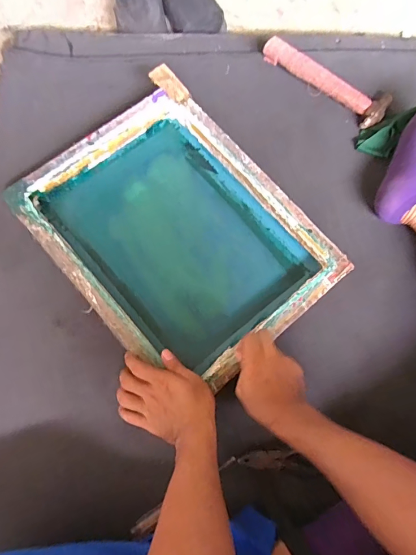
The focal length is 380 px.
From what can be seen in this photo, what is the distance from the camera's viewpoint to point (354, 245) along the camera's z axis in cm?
63.6

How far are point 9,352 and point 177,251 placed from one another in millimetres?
305

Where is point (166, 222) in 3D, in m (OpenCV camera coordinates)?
(-0.071, -0.094, 0.653)

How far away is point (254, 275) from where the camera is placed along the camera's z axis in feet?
2.07

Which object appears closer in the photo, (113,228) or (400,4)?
(113,228)

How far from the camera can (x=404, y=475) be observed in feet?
1.23

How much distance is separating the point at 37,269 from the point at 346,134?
601 mm

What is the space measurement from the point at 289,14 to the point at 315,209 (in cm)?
52.6

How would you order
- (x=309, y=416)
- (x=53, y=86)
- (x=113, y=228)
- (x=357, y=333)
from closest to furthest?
(x=309, y=416) < (x=357, y=333) < (x=113, y=228) < (x=53, y=86)

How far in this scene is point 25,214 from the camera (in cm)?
60.4

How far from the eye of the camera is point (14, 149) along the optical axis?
0.68m

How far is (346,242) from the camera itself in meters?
0.65

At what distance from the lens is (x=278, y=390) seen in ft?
1.59

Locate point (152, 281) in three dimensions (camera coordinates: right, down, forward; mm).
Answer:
(-92, 6, 630)

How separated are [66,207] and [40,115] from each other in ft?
0.66

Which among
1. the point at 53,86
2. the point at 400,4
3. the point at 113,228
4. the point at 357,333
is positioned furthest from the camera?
the point at 400,4

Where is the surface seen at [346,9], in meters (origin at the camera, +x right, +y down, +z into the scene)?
(0.323, -0.623, 0.903)

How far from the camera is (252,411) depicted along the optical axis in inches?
19.60

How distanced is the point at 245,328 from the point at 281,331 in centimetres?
6.0

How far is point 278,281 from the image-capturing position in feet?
2.06

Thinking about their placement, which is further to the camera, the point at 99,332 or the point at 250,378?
the point at 99,332

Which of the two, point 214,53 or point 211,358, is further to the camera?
point 214,53

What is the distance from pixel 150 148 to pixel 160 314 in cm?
30.2
